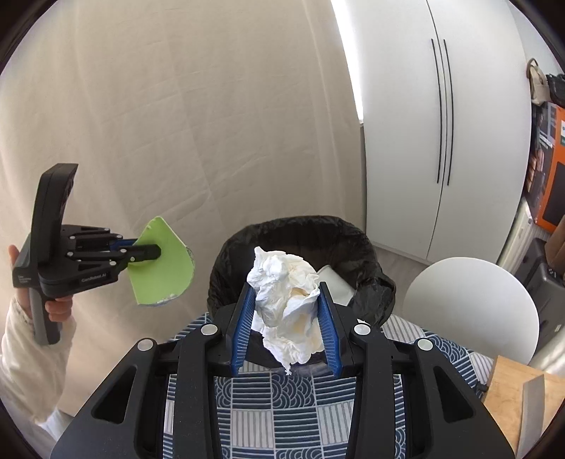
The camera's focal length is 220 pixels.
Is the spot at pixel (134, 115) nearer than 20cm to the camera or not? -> No
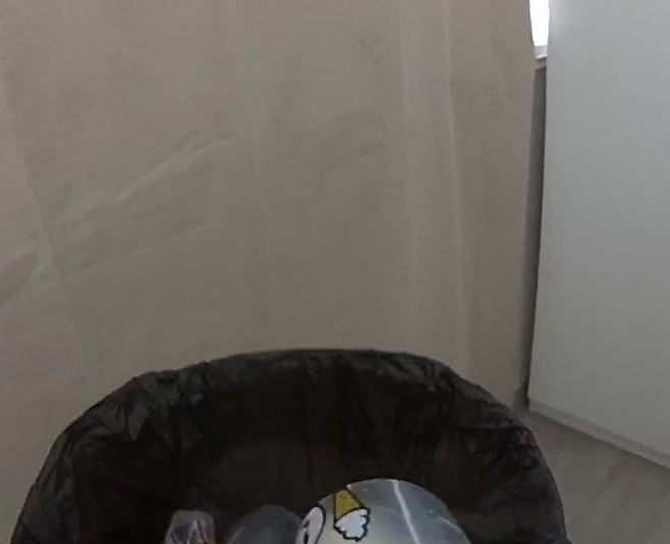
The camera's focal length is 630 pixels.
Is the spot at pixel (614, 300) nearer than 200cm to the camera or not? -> Yes
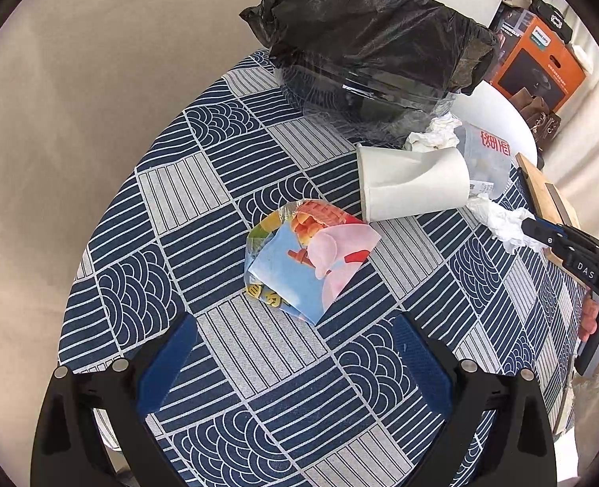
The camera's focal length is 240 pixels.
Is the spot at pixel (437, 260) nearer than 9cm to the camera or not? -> No
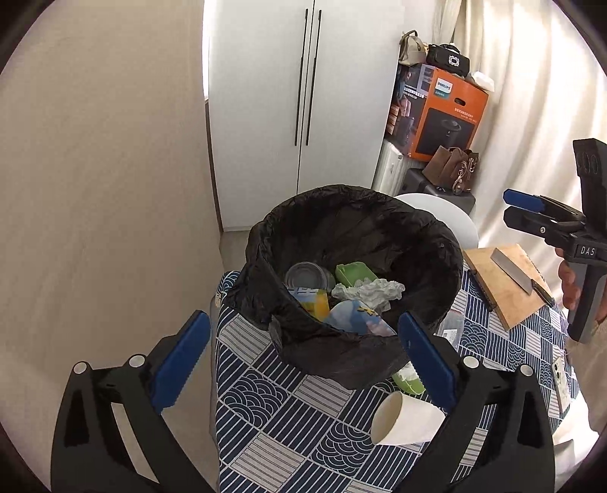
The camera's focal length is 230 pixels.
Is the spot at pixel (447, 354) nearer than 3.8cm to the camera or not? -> No
